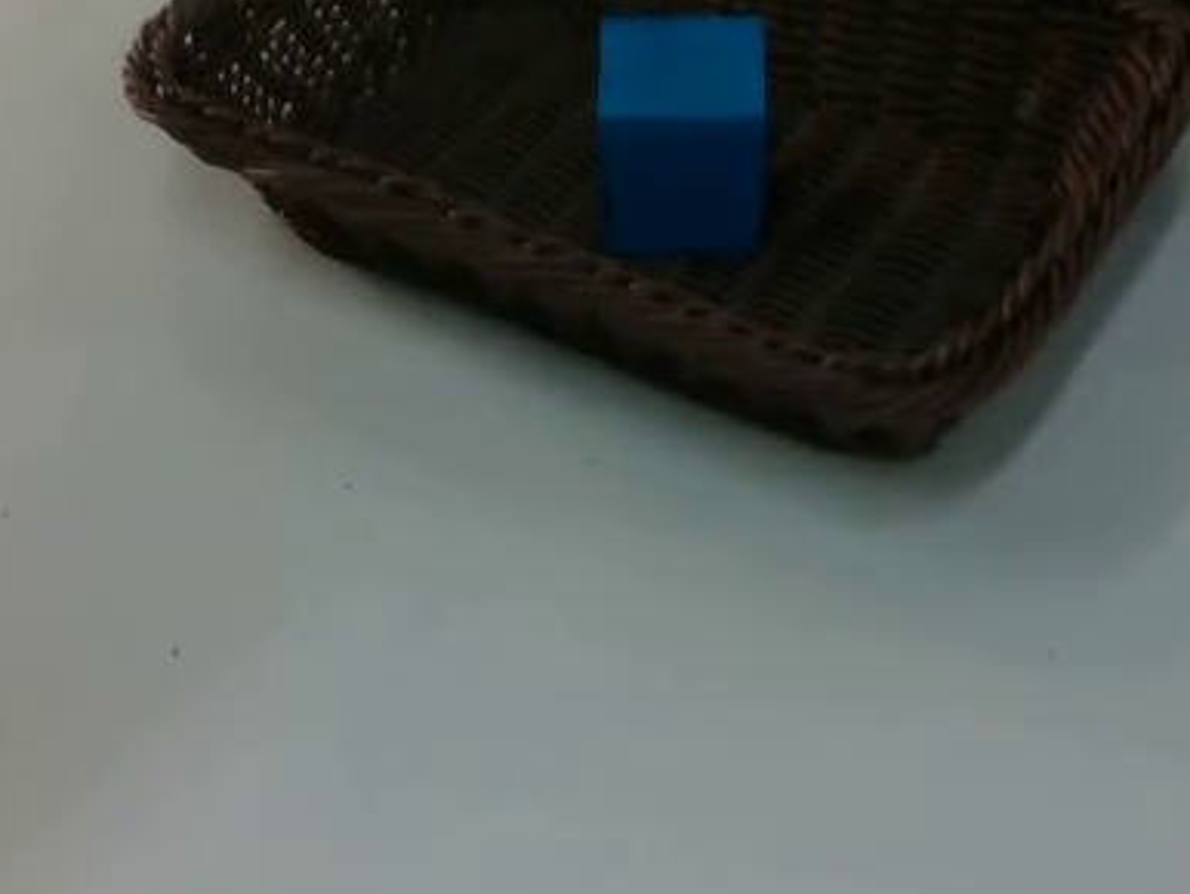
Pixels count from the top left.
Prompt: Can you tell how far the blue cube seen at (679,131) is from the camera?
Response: about 53.8 cm

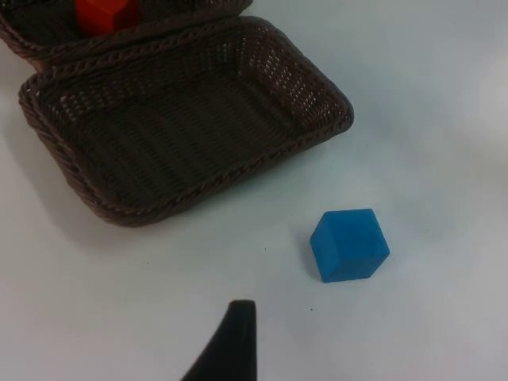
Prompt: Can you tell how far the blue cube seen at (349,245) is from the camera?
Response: about 42.8 cm

